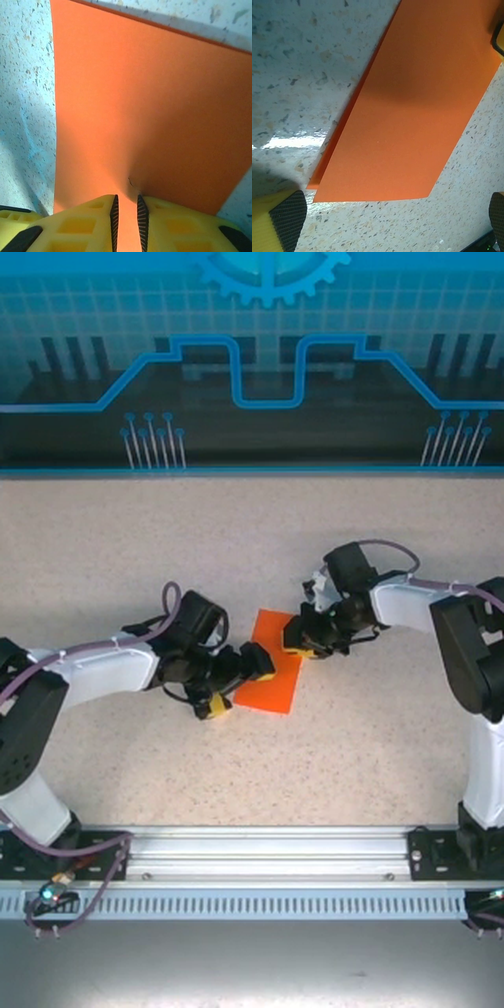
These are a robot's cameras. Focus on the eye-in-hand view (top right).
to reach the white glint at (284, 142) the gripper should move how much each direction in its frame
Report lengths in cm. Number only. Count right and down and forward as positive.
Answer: (-4.4, -3.1, -0.1)
